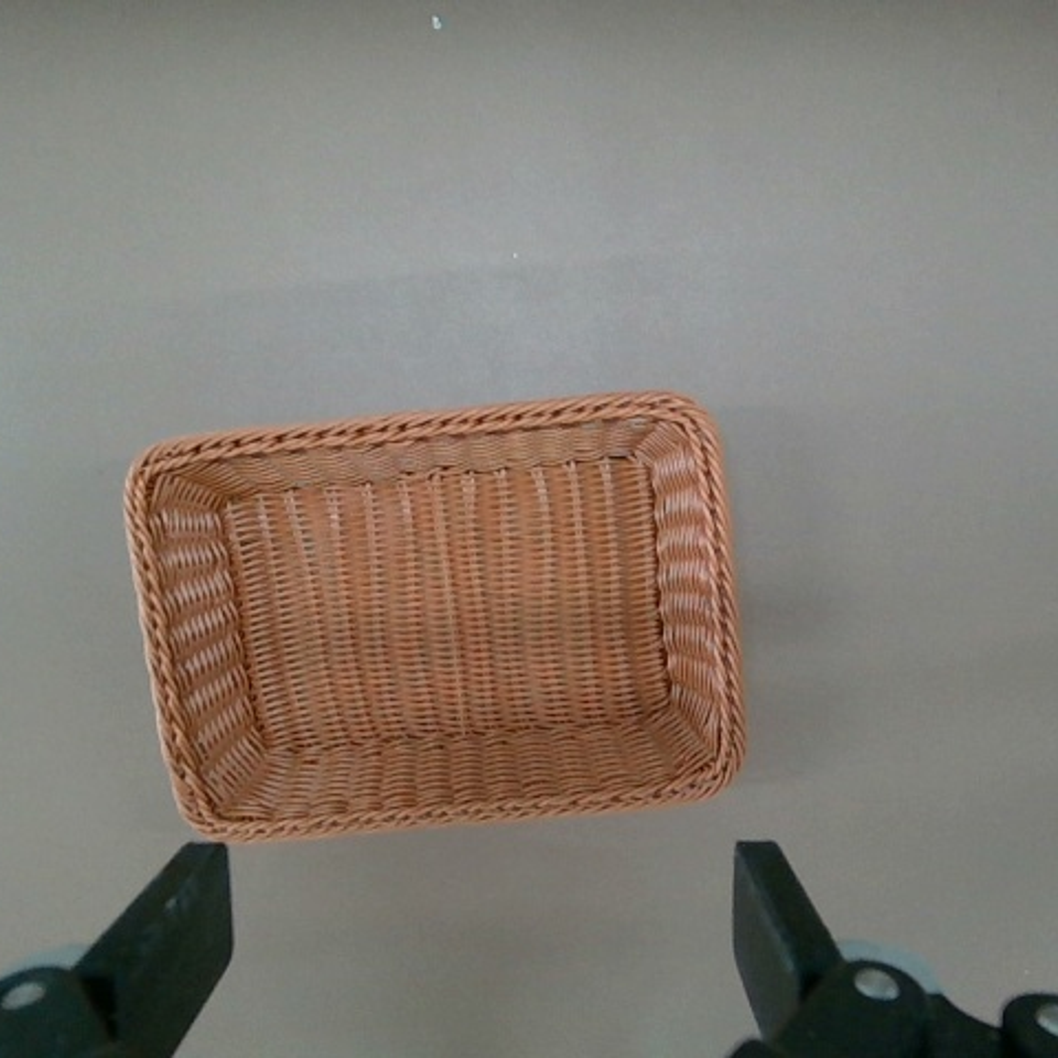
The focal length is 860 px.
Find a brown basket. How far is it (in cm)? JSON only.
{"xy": [419, 419], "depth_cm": 48.2}
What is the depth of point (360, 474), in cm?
53.3
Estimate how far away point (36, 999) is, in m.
0.102
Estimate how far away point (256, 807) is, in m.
0.524
